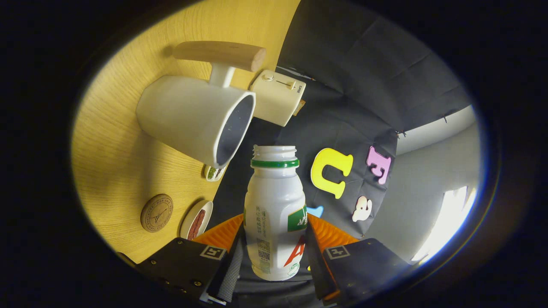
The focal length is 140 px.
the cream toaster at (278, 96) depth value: 0.35 metres
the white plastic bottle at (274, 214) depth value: 0.09 metres
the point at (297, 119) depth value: 0.75 metres
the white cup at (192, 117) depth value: 0.07 metres
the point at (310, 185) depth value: 0.75 metres
